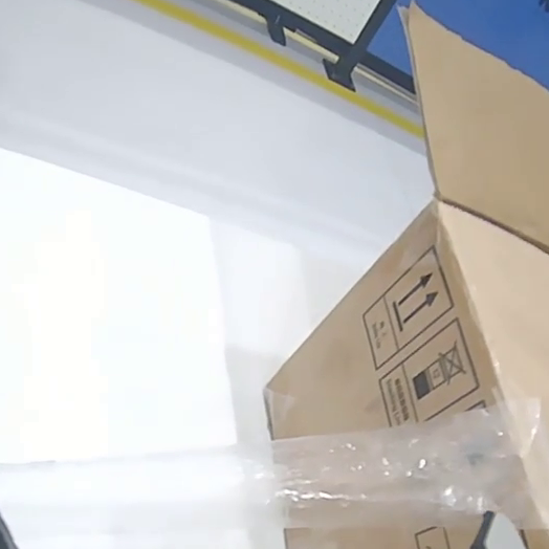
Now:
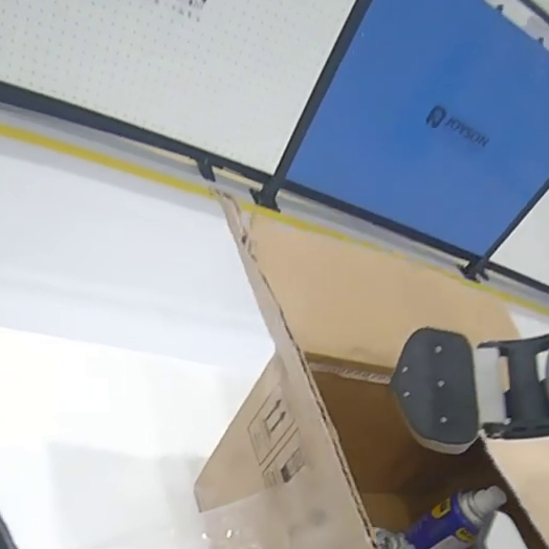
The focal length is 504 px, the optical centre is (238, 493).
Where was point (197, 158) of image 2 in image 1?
[268, 15]
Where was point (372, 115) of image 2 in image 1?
out of view
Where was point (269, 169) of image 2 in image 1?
[350, 36]
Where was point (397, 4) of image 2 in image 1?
out of view
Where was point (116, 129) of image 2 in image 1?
out of view
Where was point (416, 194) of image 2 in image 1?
hidden
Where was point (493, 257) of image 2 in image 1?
out of view
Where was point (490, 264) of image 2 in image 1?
out of view
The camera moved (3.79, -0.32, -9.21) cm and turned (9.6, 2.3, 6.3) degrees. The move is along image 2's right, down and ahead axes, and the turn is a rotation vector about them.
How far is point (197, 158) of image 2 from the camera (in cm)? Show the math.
Same point in image 1: (268, 15)
Lens distortion: too large to triangulate
Depth ≈ 216.4 cm
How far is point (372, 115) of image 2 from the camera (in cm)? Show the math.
Same point in image 1: out of view, so can't triangulate
Depth ≈ 211.9 cm
